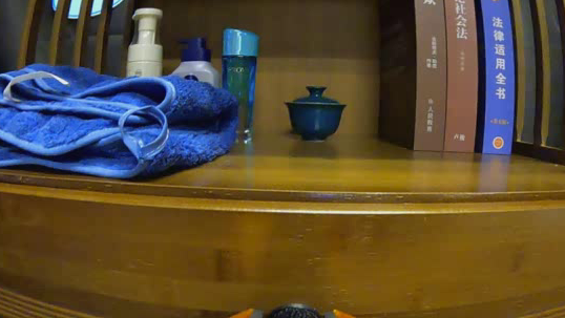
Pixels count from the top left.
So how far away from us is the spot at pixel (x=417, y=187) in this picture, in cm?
It's roughly 16.2 centimeters from the lens.
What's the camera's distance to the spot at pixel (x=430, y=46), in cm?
Around 31.9 centimeters.
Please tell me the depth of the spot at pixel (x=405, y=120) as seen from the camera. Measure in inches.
The camera is 14.4 inches from the spot at pixel (x=405, y=120).
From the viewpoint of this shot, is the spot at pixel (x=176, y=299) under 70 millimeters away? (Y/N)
N
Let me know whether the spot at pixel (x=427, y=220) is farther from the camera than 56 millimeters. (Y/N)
Y
